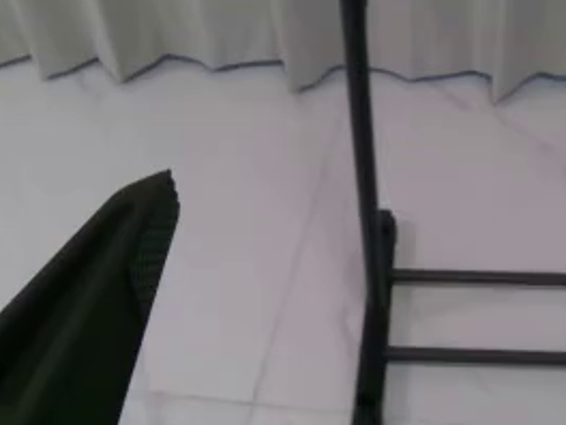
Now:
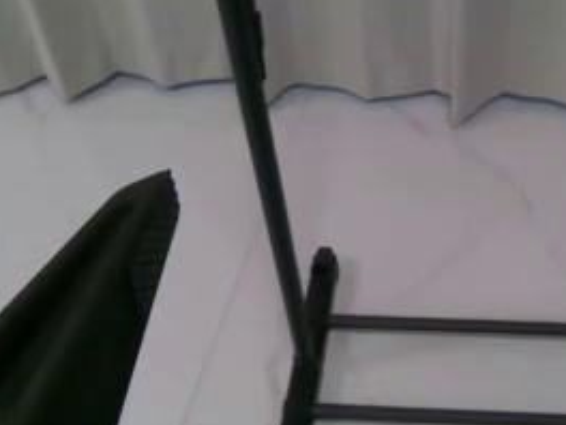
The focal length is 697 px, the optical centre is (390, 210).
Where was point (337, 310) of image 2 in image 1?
[399, 265]
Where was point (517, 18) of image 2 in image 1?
[555, 0]
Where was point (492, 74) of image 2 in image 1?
[529, 54]
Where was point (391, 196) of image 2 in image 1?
[439, 166]
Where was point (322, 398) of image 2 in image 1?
[393, 342]
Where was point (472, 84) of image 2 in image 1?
[511, 65]
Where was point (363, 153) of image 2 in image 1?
[409, 128]
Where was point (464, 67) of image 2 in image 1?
[505, 47]
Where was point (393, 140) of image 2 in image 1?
[437, 117]
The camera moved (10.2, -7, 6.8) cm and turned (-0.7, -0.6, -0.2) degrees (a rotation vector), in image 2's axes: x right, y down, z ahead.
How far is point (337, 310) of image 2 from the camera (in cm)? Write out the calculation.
In image 1: (399, 265)
Lens distortion: small
Corrected for the turn = (399, 265) rotated by (0.7, 0.6, 0.2) degrees = (406, 256)
Disparity in x = 406 − 337 = 69 px
Pixels from centre = 406 − 390 = 16 px
Depth = (focal length × move right − pixels from centre × move ahead) ÷ disparity = (697 × 10.2 − 16 × 6.8) ÷ 69 = (7109.4 − 108.8) ÷ 69 = 7000.6 ÷ 69 = 101.5 cm
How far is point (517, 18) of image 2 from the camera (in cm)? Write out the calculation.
In image 1: (555, 0)
Lens distortion: small
Corrected for the turn = (555, 0) rotated by (0.7, 0.6, 0.2) degrees = (564, -9)
Disparity in x = 564 − 517 = 47 px
Pixels from centre = 564 − 390 = 174 px
Depth = (focal length × move right − pixels from centre × move ahead) ÷ disparity = (697 × 10.2 − 174 × 6.8) ÷ 47 = (7109.4 − 1183.2) ÷ 47 = 5926.2 ÷ 47 = 126.1 cm
